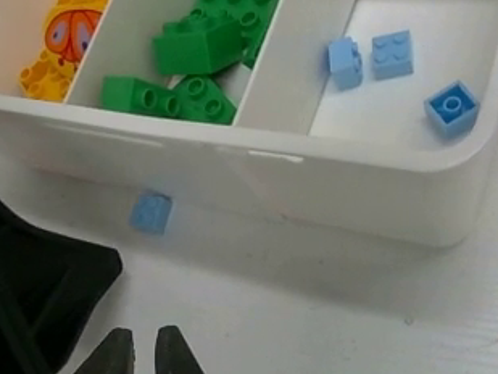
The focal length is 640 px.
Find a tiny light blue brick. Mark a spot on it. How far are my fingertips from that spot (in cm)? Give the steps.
Where the fingertips would meet: at (145, 342), depth ≈ 14.9 cm
Tiny light blue brick: at (392, 49), depth ≈ 27.3 cm
Ahead = object depth − fingertip depth = 27.3 − 14.9 = 12.4 cm
Right of the fingertips ≈ 10.2 cm
Down from the fingertips ≈ -11.0 cm
Total distance = √(ahead² + right² + down²) = √(12.4² + 10.2² + (-11.0)²) = 19.5 cm
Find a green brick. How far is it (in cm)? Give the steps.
Pixel: (205, 44)
Opposite edges: (153, 47), (242, 43)
Apparent size = √((242 − 153)² + (47 − 43)²) = 89 px
True size ≈ 4.3 cm
Distance = focal length × true size ÷ apparent size = 640 × 4.3 ÷ 89 = 30.9 cm
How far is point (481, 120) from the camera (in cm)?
16.4
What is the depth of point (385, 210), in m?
0.223
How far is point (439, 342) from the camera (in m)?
0.240
